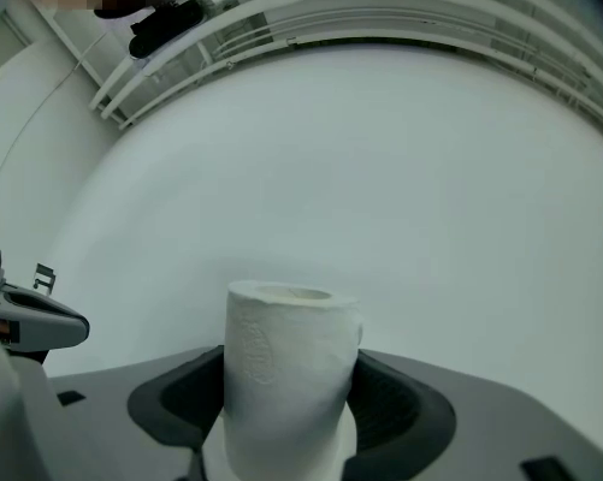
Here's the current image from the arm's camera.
<question>Find the distance between the point at x=350, y=106 and the camera.</question>
<answer>Looks like 317 millimetres.</answer>
<question>Tell me by how much the point at x=256, y=94 is farther from the camera than the point at x=435, y=244.</question>
<answer>The point at x=256, y=94 sits 275 millimetres further back.</answer>
<question>I'd like the distance from the camera to the point at x=191, y=213.</question>
<answer>265 millimetres.</answer>
